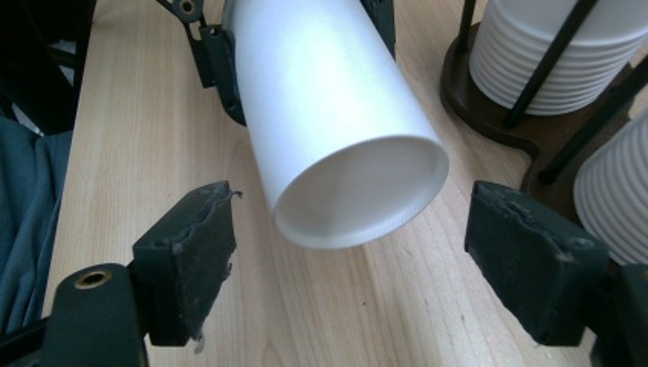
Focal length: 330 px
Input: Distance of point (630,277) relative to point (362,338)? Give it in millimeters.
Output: 122
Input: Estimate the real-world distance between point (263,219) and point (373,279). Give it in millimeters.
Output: 71
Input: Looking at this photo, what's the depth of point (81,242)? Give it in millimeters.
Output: 205
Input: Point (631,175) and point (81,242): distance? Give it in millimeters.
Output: 285
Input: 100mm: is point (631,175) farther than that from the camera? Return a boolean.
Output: true
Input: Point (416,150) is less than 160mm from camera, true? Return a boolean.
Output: true
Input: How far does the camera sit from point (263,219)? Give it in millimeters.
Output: 195
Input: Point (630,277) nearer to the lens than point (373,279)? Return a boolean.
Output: true
